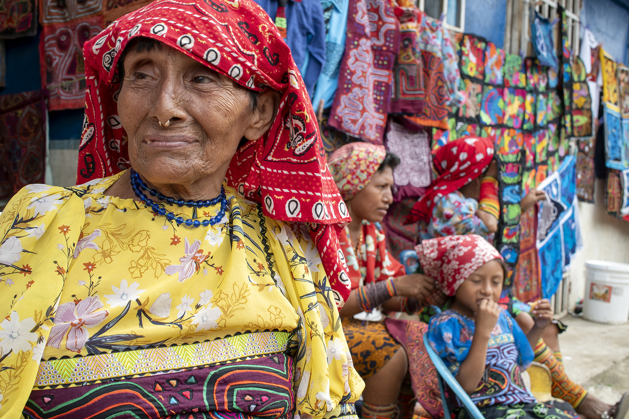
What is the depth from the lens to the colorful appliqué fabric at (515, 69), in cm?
500.4
